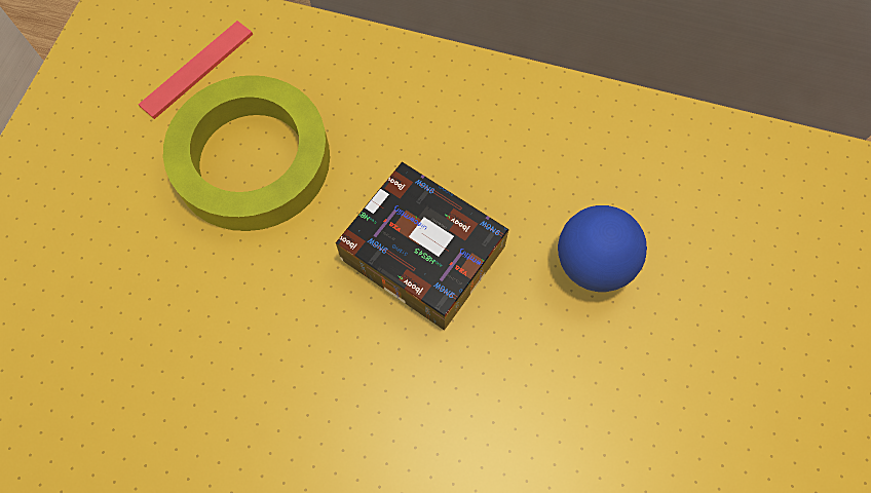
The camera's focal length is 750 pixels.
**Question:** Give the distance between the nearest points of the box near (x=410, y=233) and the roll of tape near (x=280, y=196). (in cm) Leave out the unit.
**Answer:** 4.5

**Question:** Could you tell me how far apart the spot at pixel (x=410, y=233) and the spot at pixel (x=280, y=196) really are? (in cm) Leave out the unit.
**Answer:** 9.4

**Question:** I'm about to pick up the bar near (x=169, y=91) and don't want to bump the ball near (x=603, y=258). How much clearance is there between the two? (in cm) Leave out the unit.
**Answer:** 28.9

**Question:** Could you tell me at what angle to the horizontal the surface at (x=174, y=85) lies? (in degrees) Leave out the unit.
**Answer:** 0

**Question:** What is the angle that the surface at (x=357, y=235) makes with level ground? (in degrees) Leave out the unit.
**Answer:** 0

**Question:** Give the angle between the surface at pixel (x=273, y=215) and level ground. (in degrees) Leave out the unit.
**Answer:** 89

